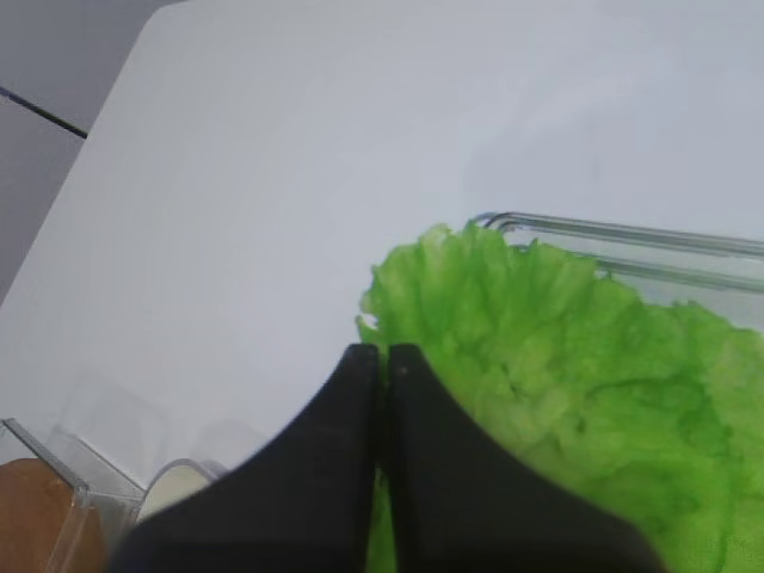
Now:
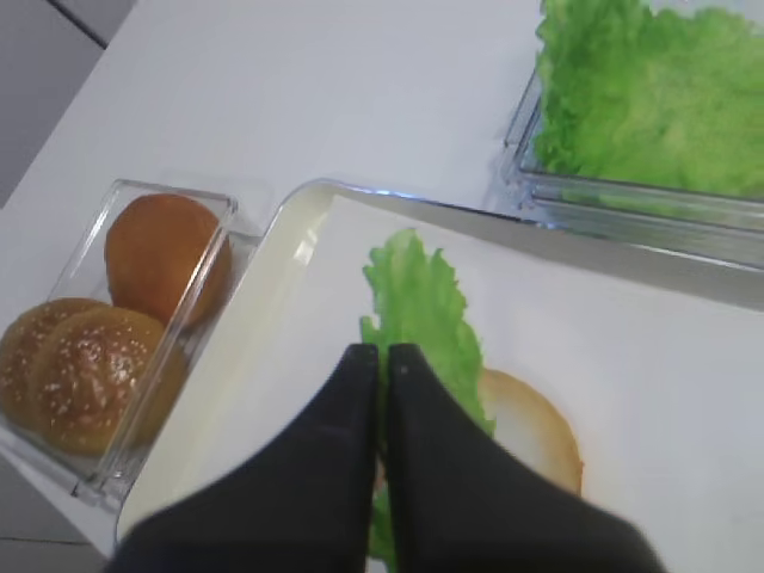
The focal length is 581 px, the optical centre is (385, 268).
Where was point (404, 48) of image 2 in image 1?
[317, 234]
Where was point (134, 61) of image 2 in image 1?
[79, 210]
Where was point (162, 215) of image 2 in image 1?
[19, 496]
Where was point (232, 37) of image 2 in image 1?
[160, 190]
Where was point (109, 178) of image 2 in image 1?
[41, 366]
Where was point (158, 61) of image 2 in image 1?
[97, 213]
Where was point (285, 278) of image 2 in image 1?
out of view
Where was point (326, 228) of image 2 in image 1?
hidden
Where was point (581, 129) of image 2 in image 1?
hidden
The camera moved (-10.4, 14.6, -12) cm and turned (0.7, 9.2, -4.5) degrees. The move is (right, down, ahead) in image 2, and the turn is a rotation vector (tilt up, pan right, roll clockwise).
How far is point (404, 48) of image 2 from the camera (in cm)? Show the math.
Same point in image 1: (317, 234)
Lens distortion: small
Without the rotation = (317, 234) rotated by (-0.7, -9.2, 4.5) degrees = (223, 231)
Disparity in y = 231 - 48 = 183 px
Pixels from centre = 231 - 268 = -37 px
Depth = (focal length * move down - pixels from centre * move ahead) / disparity = (581 * 14.6 - (-37) * (-12)) / 183 = (8482.6 - 444) / 183 = 8038.6 / 183 = 43.9 cm
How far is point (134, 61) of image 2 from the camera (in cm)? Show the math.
Same point in image 1: (79, 210)
Lens distortion: small
Without the rotation = (79, 210) rotated by (-0.7, -9.2, 4.5) degrees = (-46, 181)
Disparity in x = -46 - 134 = -180 px
Pixels from centre = -46 - 385 = -431 px
Depth = (focal length * move right - pixels from centre * move ahead) / disparity = (581 * (-10.4) - (-431) * (-12)) / (-180) = (-6042.4 - 5172) / (-180) = -11214.4 / (-180) = 62.3 cm
